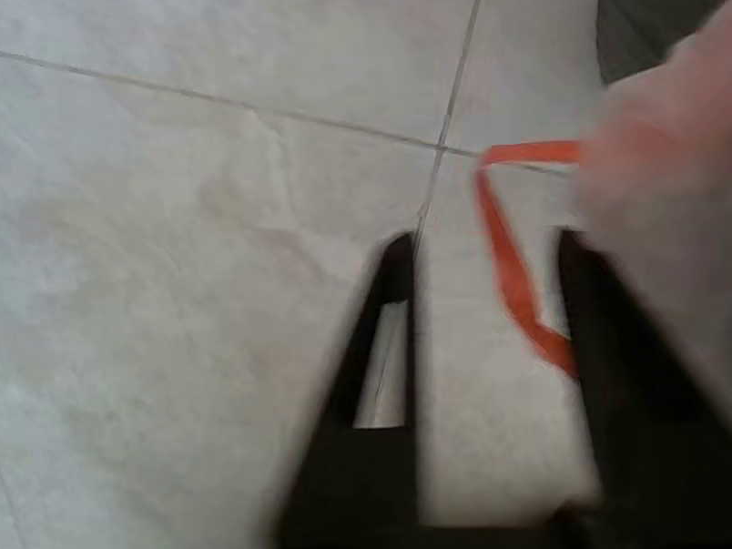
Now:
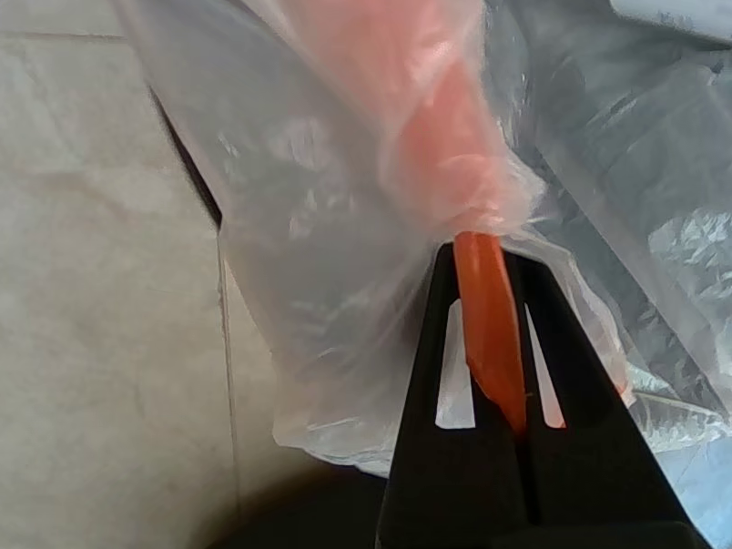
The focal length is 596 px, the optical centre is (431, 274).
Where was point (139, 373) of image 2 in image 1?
[290, 410]
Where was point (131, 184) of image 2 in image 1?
[335, 252]
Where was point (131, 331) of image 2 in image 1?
[294, 373]
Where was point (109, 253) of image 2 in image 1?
[298, 305]
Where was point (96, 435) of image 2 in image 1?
[237, 451]
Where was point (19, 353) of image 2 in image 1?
[199, 367]
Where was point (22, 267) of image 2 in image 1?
[224, 299]
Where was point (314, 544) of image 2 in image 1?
out of view
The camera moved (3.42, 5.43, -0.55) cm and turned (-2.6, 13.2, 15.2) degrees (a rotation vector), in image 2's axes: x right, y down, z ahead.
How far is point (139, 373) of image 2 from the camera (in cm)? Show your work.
Same point in image 1: (290, 410)
Lens distortion: small
Without the rotation = (290, 410) rotated by (2.6, -13.2, -15.2) degrees = (180, 445)
Disparity in y = 445 - 373 = 72 px
Pixels from centre = 445 - 274 = 171 px
Depth = (focal length * move down - pixels from centre * move ahead) / disparity = (596 * 5.43 - 171 * (-0.55)) / 72 = (3236.28 - (-94.05)) / 72 = 3330.33 / 72 = 46.3 cm
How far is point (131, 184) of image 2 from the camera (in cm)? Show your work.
Same point in image 1: (335, 252)
Lens distortion: small
Without the rotation = (335, 252) rotated by (2.6, -13.2, -15.2) degrees = (181, 269)
Disparity in y = 269 - 184 = 85 px
Pixels from centre = 269 - 274 = -5 px
Depth = (focal length * move down - pixels from centre * move ahead) / disparity = (596 * 5.43 - (-5) * (-0.55)) / 85 = (3236.28 - 2.75) / 85 = 3233.53 / 85 = 38.0 cm
